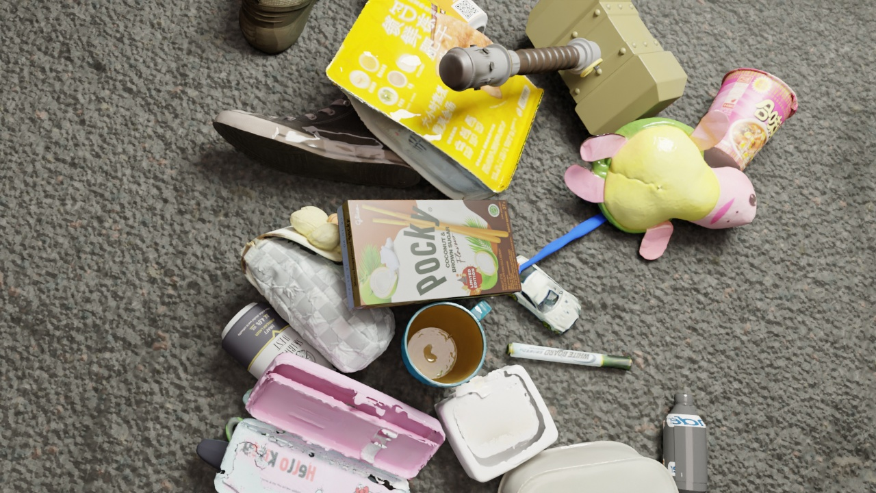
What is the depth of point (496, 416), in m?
0.634
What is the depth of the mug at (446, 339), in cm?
67.1
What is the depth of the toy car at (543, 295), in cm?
73.3
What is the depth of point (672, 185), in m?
0.700
